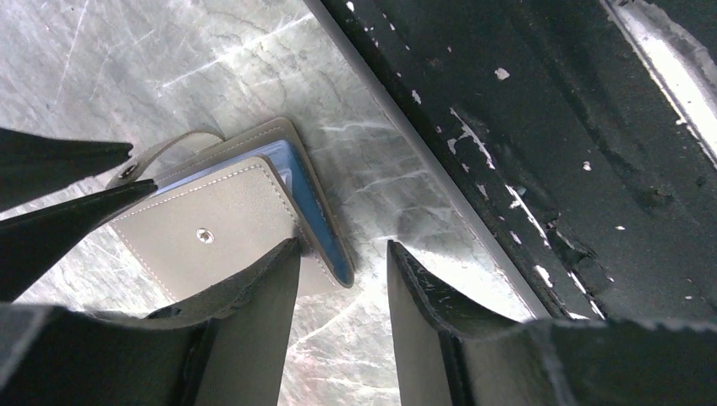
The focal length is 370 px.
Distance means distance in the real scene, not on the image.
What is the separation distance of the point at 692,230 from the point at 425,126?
0.091 metres

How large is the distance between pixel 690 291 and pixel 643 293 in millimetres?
12

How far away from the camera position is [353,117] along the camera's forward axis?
5.81 inches

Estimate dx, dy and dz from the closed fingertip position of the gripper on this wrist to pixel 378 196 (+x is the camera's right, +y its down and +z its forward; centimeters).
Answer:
(1.5, -2.1, 0.6)

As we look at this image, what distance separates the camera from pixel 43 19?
0.201 metres

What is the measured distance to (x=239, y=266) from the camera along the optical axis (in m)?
0.170

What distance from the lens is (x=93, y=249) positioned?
0.262 meters

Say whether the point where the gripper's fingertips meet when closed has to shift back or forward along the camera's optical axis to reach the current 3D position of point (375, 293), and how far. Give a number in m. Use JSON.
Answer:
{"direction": "forward", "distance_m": 0.024}

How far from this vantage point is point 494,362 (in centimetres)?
4.0

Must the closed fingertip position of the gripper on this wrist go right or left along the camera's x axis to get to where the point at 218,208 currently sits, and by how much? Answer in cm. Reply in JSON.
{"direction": "left", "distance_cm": 5.4}

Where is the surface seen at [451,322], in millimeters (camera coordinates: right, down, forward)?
(18, 23, 70)

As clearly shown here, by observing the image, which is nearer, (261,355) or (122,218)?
(261,355)

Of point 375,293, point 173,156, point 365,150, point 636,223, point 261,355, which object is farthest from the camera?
point 173,156

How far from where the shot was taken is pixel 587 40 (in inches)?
4.24

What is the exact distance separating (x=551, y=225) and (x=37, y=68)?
291mm

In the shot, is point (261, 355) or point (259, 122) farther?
point (259, 122)

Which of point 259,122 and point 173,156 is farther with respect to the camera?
point 173,156

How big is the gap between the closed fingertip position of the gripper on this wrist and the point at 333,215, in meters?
0.023

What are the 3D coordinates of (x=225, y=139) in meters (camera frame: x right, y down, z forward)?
(-0.065, -0.032, 0.178)

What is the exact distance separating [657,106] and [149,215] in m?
0.198

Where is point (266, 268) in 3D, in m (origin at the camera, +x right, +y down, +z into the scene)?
(-0.026, 0.018, 0.106)

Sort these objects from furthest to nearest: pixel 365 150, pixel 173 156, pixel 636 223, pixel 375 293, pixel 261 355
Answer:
pixel 173 156, pixel 375 293, pixel 365 150, pixel 636 223, pixel 261 355

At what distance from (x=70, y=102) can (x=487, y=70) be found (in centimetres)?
23.6

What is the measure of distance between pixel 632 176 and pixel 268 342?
4.77 inches

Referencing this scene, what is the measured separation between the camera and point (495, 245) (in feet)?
0.467

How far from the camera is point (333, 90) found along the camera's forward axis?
147 millimetres

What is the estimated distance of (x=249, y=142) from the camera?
0.559 feet
